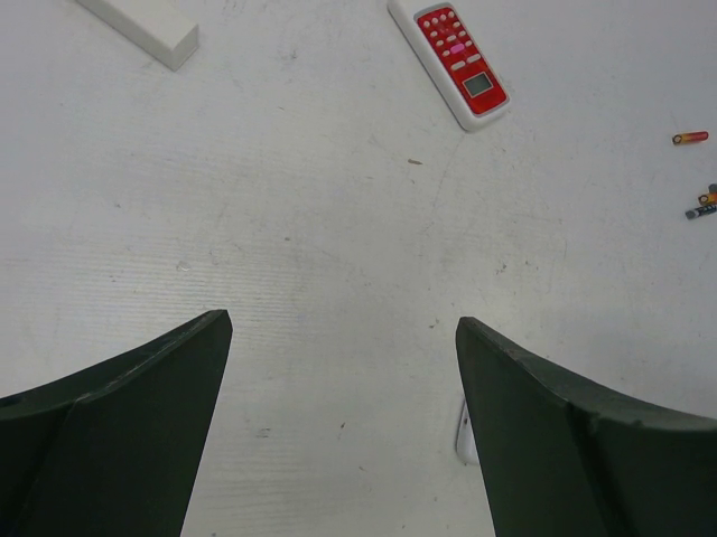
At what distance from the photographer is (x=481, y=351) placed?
4.69 inches

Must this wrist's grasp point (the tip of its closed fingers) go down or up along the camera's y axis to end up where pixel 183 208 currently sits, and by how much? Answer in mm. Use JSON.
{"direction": "up", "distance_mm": 60}

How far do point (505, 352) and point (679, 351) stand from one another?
1.338 ft

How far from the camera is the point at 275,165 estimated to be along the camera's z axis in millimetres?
315

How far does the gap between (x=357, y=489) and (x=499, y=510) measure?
0.694 feet

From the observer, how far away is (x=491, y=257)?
1.181 feet

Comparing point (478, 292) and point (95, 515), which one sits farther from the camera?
point (478, 292)

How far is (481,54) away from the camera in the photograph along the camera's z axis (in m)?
0.37

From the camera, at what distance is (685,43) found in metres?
0.49

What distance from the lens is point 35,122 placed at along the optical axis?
27.1 centimetres

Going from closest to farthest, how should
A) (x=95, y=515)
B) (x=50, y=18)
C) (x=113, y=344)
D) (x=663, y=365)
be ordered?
(x=95, y=515) < (x=113, y=344) < (x=50, y=18) < (x=663, y=365)

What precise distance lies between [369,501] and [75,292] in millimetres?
230

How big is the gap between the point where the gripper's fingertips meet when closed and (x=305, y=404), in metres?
0.16

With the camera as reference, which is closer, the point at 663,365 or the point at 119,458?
the point at 119,458

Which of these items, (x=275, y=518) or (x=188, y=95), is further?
(x=188, y=95)

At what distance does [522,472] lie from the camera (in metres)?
0.09

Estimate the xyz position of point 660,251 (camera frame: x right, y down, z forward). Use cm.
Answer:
(29.6, -2.2, 42.4)

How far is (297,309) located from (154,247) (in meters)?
0.10

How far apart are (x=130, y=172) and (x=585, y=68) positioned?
0.43m

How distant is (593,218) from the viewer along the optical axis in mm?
403

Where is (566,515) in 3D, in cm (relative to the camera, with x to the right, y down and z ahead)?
(3.5, 4.0, 7.2)

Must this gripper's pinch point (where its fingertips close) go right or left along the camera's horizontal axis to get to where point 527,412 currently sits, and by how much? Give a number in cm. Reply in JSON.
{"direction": "right", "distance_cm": 3.9}

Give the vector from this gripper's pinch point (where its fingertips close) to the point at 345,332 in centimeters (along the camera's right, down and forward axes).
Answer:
(-0.2, 2.4, 16.1)

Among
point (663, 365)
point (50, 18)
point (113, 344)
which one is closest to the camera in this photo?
point (113, 344)

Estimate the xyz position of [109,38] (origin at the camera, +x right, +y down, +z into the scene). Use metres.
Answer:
(-0.167, -0.159, 0.294)

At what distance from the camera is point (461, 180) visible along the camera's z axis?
0.36m

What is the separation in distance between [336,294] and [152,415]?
220 millimetres
